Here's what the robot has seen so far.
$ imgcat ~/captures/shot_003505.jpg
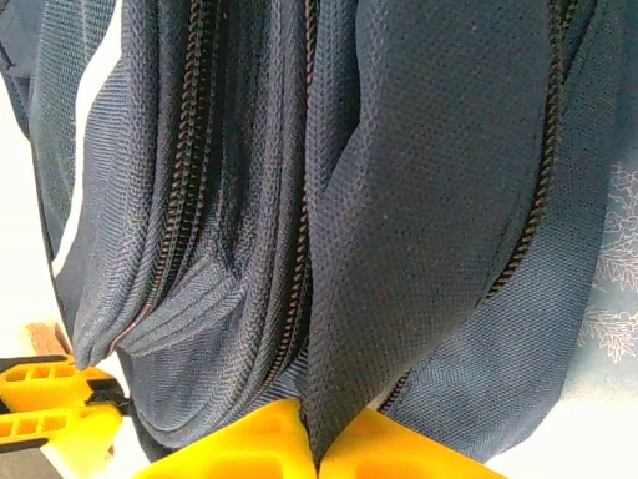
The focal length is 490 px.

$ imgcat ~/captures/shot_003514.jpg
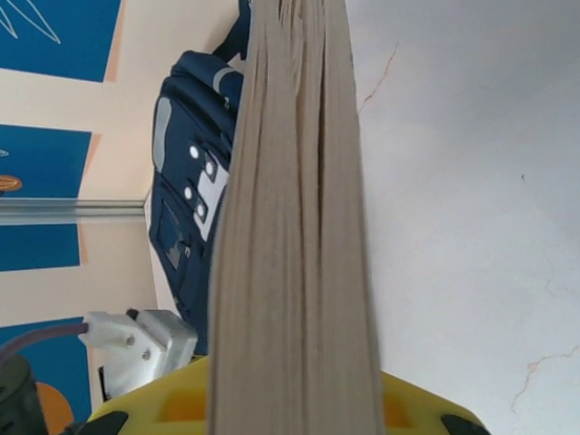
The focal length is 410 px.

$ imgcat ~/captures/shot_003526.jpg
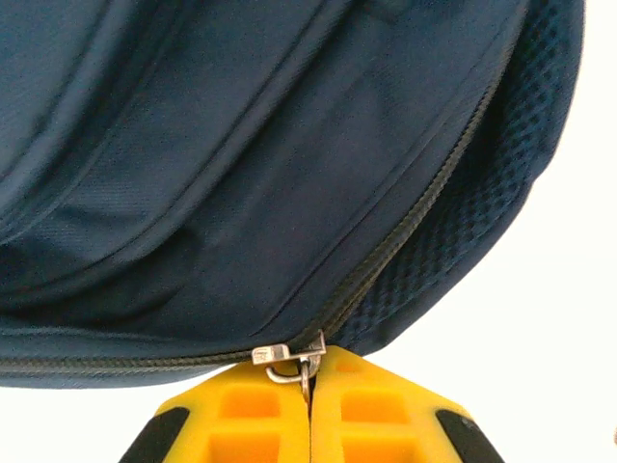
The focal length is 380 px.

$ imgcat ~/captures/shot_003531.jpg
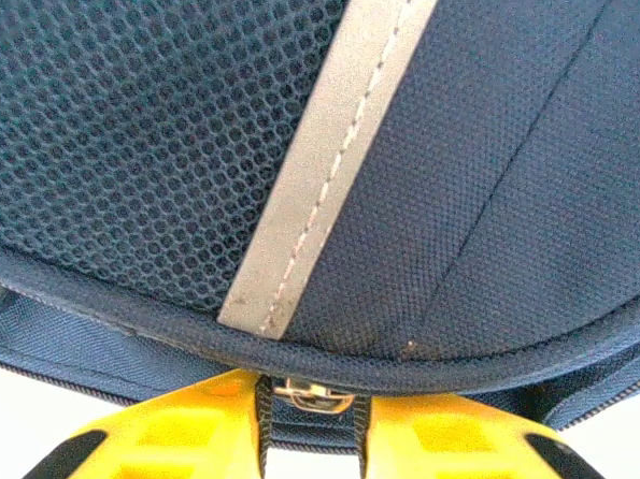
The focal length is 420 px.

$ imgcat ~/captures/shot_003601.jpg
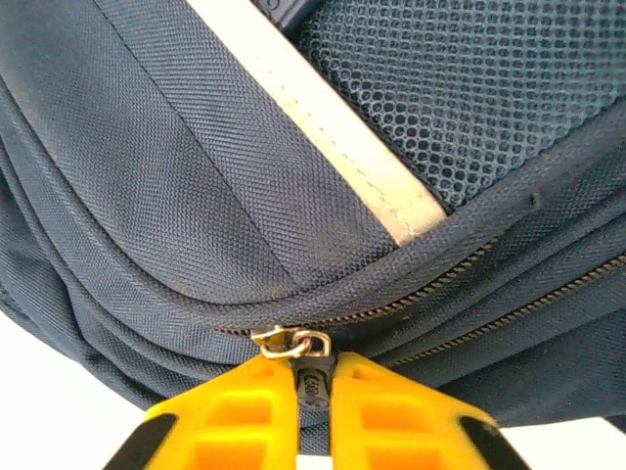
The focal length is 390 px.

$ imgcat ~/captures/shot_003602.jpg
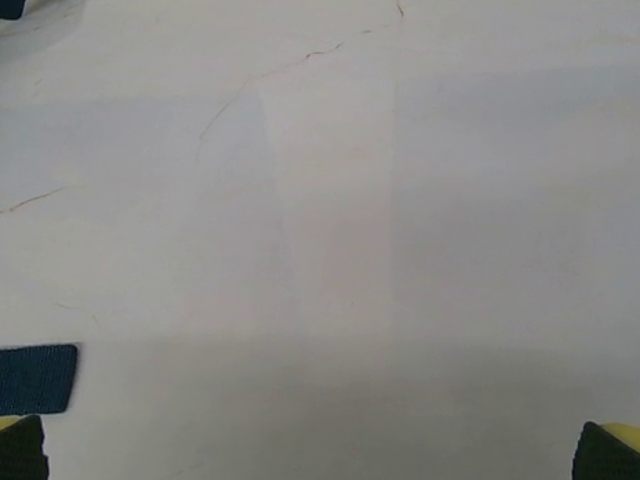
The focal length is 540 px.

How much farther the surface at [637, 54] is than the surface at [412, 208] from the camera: 6 cm.
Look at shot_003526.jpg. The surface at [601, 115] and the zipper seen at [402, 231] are 13 cm apart.
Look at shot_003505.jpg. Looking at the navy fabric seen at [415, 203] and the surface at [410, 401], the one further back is the surface at [410, 401].
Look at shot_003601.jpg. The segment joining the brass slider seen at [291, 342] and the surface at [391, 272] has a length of 3 cm.
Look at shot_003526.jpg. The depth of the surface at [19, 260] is 10 cm.
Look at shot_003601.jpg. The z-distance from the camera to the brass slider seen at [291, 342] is 9 cm.
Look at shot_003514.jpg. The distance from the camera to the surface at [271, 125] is 7 cm.
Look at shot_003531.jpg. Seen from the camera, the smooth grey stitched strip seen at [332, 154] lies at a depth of 7 cm.
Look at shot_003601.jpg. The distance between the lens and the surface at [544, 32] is 7 cm.
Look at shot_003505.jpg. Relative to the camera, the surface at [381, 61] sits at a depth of 6 cm.
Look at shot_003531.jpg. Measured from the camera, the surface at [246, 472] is 7 cm away.
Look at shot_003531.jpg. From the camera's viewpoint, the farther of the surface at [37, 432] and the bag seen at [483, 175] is the surface at [37, 432].
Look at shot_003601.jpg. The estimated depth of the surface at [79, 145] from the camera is 10 cm.
